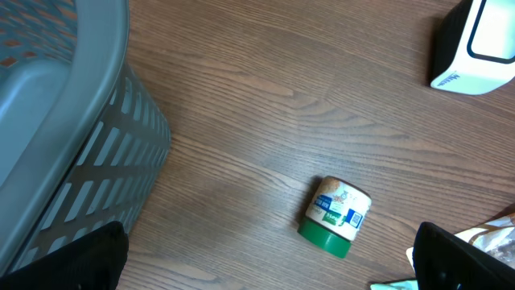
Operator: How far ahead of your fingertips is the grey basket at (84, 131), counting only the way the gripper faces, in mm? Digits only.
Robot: 20
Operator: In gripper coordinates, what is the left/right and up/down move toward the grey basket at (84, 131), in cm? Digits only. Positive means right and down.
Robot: (-6.5, -3.4)
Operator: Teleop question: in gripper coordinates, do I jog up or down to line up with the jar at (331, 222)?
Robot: down
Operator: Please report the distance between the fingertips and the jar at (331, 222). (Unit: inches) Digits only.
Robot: 9.3
